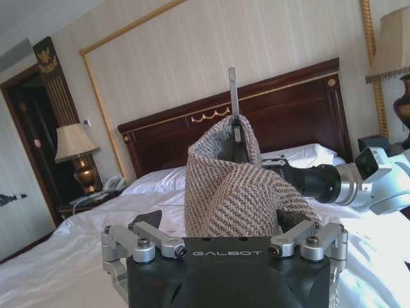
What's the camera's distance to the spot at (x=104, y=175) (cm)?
From the viewpoint of this photo, the spot at (x=104, y=175) is 282.8cm away.

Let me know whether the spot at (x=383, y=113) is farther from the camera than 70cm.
Yes

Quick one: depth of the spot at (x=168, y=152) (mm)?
From where the picture was taken, the spot at (x=168, y=152) is about 2333mm away.

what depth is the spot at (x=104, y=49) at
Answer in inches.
The camera is separated from the spot at (x=104, y=49) by 94.1in.

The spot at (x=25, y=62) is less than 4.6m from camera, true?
Yes

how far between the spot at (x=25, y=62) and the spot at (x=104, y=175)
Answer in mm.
The spot at (x=25, y=62) and the spot at (x=104, y=175) sit about 1599mm from each other.

